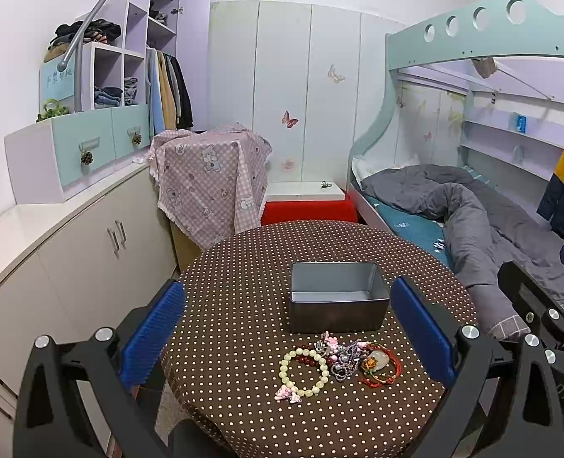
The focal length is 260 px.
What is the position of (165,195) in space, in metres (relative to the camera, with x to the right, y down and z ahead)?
(-0.602, -0.164, 1.216)

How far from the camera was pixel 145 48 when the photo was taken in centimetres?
98.6

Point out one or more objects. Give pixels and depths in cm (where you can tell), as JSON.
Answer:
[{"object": "pale stone pendant", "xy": [378, 364], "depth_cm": 29.2}, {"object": "dark red bead bracelet", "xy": [316, 360]}, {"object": "round table", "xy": [245, 275], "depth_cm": 48.1}, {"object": "grey metal box", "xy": [336, 296]}]

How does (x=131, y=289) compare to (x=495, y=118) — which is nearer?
(x=131, y=289)

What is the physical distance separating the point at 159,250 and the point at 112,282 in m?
0.459

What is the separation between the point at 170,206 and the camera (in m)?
1.256

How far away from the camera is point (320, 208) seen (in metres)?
1.736

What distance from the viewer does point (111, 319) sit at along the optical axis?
75.5cm

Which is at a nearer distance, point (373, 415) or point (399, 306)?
point (399, 306)

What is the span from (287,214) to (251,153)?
0.500 metres

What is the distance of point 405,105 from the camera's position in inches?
67.91

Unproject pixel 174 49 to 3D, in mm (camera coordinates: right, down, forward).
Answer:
(-780, -1255, 1371)

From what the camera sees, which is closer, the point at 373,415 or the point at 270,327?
the point at 373,415

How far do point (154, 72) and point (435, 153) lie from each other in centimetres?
224.7

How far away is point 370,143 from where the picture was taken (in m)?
1.852

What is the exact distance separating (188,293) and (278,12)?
193.4 centimetres

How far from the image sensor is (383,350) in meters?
0.317

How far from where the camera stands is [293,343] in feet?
1.122
